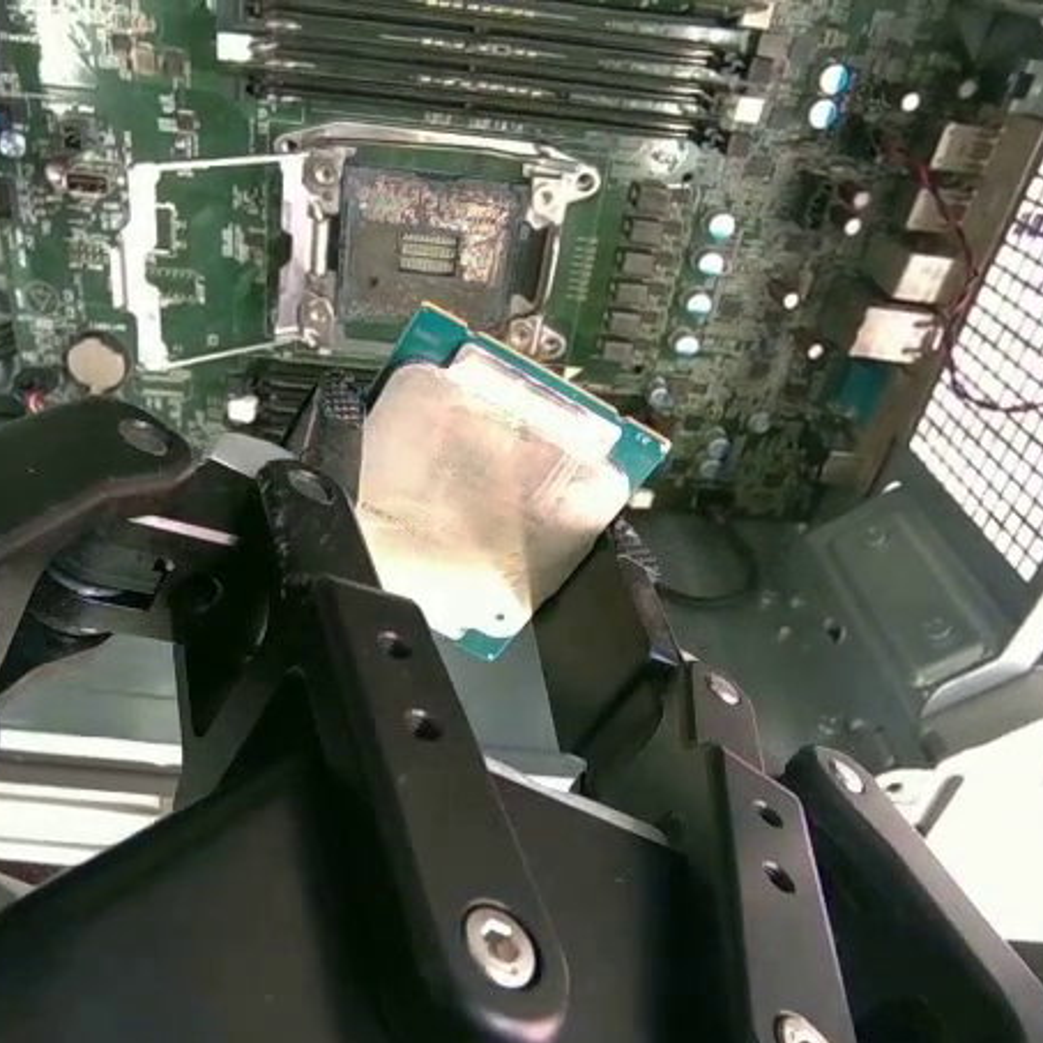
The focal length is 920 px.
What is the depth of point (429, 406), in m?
0.134
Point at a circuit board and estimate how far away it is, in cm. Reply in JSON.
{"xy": [645, 189], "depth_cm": 28.6}
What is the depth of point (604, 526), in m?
0.145
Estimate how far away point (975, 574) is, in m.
0.259
